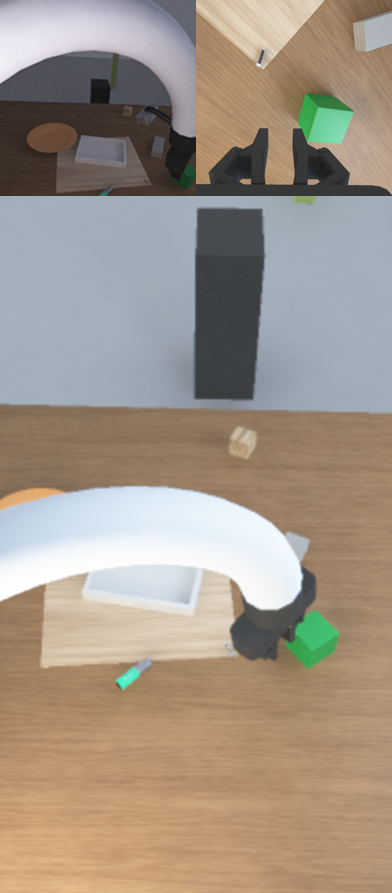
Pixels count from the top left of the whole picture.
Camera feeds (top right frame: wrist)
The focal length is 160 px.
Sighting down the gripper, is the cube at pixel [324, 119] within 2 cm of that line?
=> no
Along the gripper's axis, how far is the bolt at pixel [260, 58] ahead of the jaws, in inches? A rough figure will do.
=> About 2 in, forward only.
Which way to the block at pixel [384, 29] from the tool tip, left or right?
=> The answer is right.
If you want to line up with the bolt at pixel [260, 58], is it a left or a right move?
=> Hmm, left.
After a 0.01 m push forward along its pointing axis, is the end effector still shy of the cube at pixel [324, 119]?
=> yes
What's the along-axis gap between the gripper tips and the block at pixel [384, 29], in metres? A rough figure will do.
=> Around 0.07 m to go.
